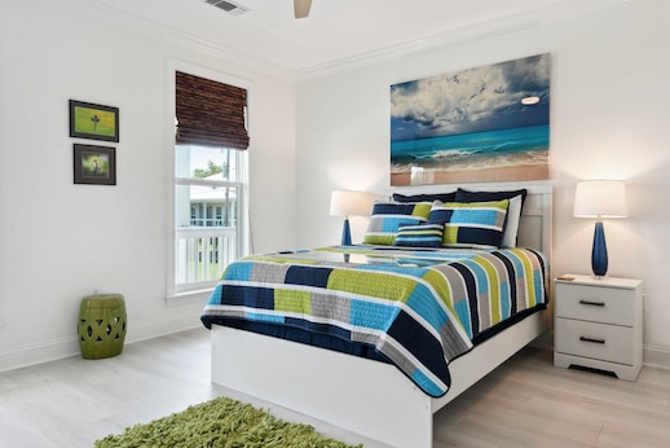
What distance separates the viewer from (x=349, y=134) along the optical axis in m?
4.77

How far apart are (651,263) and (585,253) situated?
415 mm

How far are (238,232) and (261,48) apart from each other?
1.77m

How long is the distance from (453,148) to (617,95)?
1286 mm

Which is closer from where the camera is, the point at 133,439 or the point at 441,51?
the point at 133,439

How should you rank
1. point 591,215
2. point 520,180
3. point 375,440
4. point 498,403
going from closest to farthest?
point 375,440
point 498,403
point 591,215
point 520,180

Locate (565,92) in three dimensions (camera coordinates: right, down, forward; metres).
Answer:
(1.74, -0.99, 3.42)

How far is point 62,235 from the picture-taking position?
11.2 feet

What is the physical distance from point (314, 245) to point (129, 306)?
1953 millimetres

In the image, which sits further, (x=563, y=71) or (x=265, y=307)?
(x=563, y=71)

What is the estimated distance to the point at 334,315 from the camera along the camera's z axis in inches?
86.2

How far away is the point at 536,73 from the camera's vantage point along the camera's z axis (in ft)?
11.5

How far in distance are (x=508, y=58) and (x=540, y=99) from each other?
1.48ft

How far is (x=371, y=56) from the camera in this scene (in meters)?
4.52

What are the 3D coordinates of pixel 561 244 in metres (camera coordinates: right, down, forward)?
(1.71, 0.15, 3.42)

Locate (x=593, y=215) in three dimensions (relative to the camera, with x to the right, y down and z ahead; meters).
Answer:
(1.68, -0.05, 2.96)

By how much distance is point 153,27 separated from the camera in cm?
387

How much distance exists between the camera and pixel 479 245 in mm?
3217

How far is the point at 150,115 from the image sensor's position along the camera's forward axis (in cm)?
391

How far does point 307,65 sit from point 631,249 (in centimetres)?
350

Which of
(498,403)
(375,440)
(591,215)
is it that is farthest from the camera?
(591,215)

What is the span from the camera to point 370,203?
449 cm

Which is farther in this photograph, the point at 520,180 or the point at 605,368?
the point at 520,180
